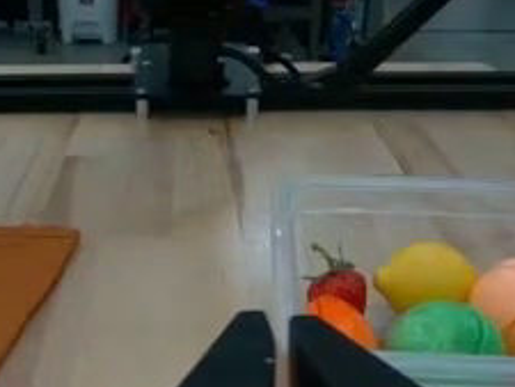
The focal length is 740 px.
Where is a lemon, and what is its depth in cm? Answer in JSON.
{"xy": [429, 273], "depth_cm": 37.8}
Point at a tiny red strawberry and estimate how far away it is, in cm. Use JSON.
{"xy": [342, 280], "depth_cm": 37.2}
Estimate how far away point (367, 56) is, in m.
0.734
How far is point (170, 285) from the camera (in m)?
0.446
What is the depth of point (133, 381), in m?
0.365
